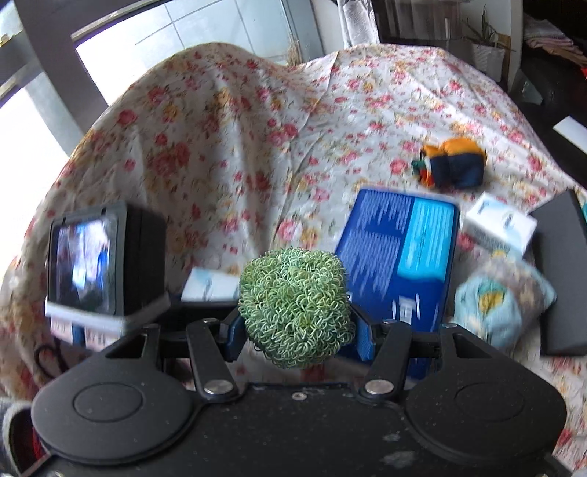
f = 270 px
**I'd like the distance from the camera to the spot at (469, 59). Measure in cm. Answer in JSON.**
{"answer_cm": 68.4}

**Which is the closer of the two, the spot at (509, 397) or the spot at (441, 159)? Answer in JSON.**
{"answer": "spot at (509, 397)"}

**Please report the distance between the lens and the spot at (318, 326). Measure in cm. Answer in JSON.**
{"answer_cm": 10.9}

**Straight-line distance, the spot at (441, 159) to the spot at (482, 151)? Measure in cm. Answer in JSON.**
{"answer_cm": 5.6}

